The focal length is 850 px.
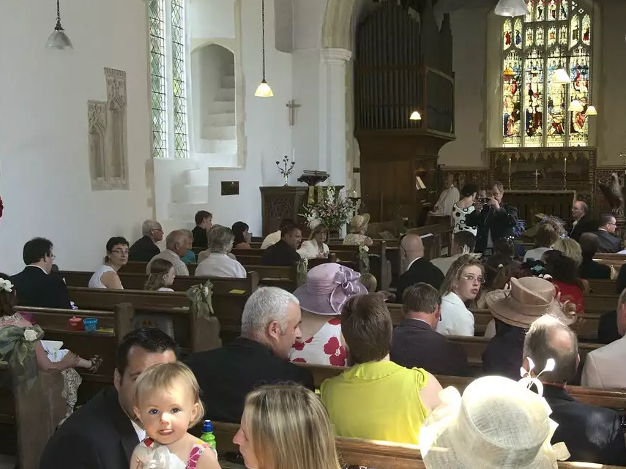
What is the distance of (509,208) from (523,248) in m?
5.25

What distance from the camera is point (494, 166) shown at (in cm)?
1940

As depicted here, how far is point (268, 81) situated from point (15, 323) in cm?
899

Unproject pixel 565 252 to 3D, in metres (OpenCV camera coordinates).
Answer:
(1.92, 0.13, 6.32)

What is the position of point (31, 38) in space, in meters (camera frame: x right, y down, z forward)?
(-2.75, -1.92, 8.56)

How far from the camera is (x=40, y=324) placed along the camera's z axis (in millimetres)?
5065

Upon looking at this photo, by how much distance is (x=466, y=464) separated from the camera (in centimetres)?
166

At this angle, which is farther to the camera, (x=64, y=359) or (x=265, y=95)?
(x=265, y=95)

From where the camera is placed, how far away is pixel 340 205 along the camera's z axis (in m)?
12.5

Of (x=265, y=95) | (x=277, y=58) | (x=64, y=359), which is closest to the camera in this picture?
(x=64, y=359)

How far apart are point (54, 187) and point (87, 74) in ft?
4.54

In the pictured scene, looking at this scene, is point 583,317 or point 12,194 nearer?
point 583,317

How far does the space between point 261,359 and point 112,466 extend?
96cm

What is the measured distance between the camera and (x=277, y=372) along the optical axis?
322cm

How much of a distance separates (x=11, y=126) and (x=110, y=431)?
21.5ft

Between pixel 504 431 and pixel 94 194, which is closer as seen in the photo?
pixel 504 431

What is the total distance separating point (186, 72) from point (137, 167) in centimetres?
288

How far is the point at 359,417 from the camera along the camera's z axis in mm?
2830

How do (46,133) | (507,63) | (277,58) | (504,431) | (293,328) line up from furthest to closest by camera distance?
1. (507,63)
2. (277,58)
3. (46,133)
4. (293,328)
5. (504,431)

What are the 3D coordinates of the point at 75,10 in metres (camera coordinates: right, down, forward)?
(-2.49, -2.34, 9.15)

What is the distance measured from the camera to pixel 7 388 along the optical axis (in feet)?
13.5

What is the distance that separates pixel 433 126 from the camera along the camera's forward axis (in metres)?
16.2

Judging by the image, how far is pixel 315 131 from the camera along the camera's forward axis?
1373 centimetres
